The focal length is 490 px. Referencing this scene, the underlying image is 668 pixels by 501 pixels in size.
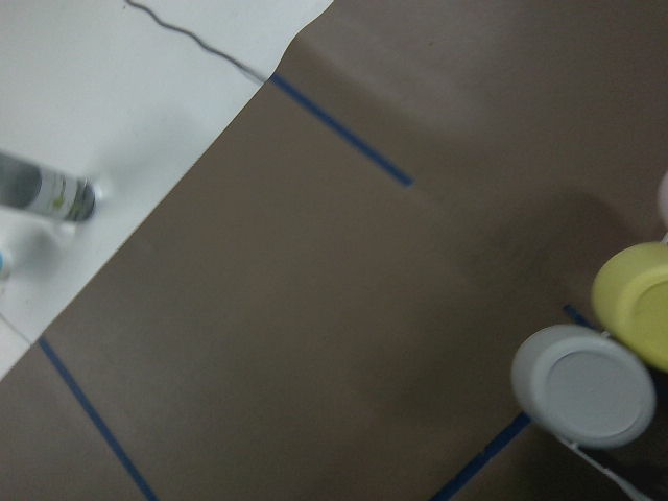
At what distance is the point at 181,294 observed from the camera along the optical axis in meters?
0.444

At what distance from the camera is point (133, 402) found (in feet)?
1.443

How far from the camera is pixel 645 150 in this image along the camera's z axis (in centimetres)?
39.1

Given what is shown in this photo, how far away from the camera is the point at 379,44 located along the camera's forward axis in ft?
1.438

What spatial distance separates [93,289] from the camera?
1.508 ft

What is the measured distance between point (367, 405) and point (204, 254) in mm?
198

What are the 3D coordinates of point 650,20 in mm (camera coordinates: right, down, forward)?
(263, -194, 401)

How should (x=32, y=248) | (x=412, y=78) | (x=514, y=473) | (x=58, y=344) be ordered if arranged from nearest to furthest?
1. (x=514, y=473)
2. (x=412, y=78)
3. (x=58, y=344)
4. (x=32, y=248)

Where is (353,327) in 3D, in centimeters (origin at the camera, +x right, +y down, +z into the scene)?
(1.6, 6.3, 41.4)

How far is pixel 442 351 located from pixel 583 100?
0.239 meters

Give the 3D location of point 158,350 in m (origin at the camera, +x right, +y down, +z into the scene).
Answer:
(-0.160, 0.088, 0.442)

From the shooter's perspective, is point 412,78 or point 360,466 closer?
point 360,466

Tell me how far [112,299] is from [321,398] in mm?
217

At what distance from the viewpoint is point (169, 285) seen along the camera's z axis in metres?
0.447

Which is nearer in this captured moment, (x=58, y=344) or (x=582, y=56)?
(x=582, y=56)

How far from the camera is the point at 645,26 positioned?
0.401 m

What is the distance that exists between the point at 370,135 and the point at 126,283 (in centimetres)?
26.3

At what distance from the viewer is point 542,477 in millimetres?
379

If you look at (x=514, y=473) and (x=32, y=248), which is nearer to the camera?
(x=514, y=473)

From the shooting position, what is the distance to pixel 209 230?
1.464 ft

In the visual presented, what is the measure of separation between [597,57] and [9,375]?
60.4 cm

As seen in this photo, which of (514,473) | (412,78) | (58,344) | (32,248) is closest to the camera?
(514,473)

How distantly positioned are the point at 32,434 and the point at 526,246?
0.476 m
